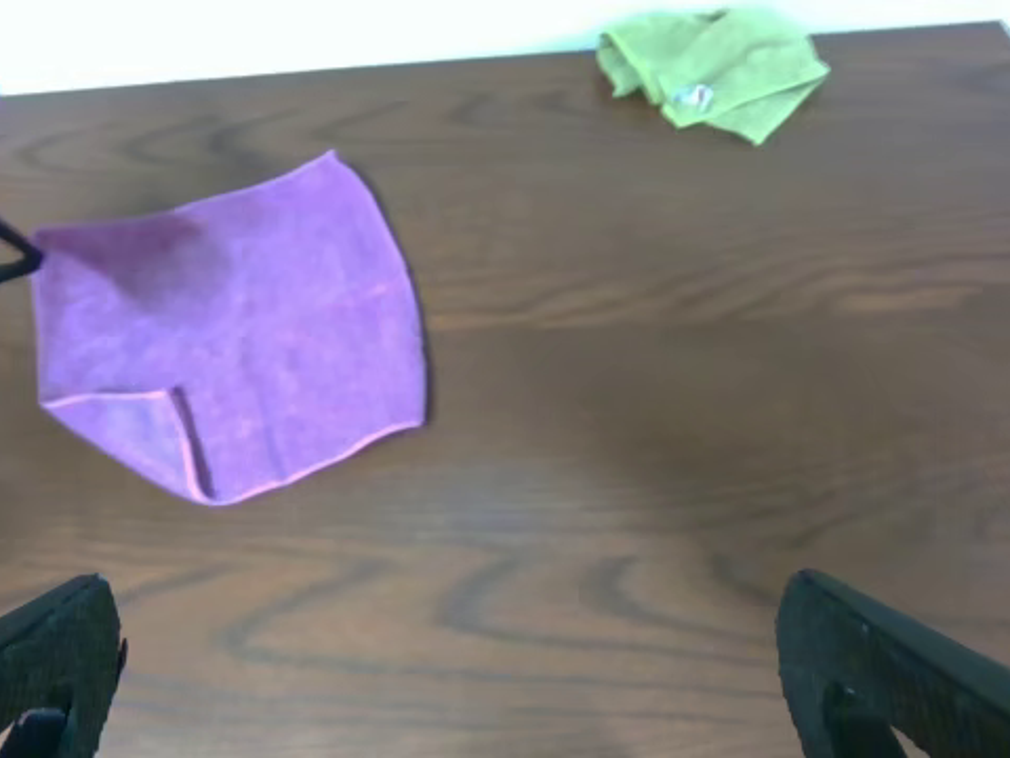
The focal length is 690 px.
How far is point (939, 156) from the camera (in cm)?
59.1
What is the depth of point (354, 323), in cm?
54.2
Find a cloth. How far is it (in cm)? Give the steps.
Pixel: (230, 350)
Edges: (40, 391), (413, 293)
Size in the image = sqrt((413 - 40)**2 + (391 - 293)**2) = 386 px
Real size ~ 30.3 cm
Depth = focal length * real size / size in the image = 690 * 30.3 / 386 = 54.2 cm
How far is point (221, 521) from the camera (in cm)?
46.7
